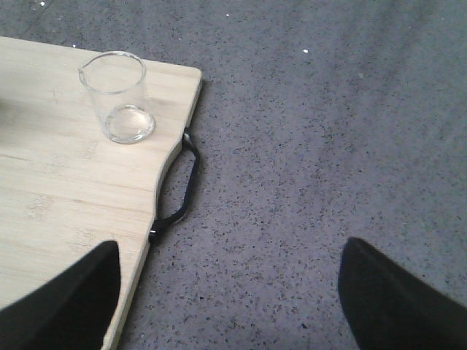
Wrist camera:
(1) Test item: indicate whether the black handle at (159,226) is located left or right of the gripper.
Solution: left
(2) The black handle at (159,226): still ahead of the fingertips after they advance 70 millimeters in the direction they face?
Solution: yes
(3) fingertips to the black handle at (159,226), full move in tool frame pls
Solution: left: 56 millimeters, down: 63 millimeters, forward: 135 millimeters
